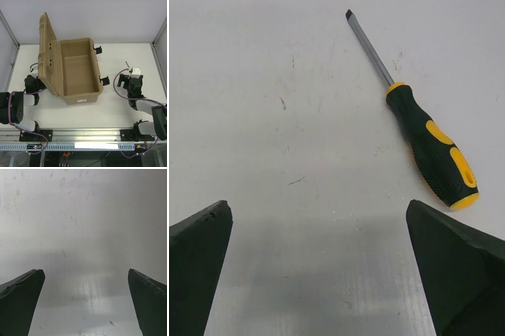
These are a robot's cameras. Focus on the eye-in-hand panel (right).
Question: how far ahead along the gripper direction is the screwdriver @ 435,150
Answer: 5.3 cm

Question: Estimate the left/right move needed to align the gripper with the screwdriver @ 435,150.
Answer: right 7.3 cm

